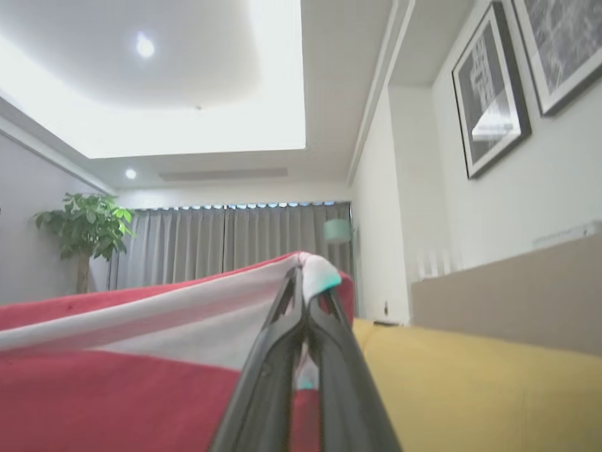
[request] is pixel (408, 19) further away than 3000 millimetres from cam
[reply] no
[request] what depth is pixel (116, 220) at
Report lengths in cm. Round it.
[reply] ~315 centimetres
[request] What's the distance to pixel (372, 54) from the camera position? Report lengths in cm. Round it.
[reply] ~217 centimetres
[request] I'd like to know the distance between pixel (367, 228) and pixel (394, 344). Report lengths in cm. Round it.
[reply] ~194 centimetres
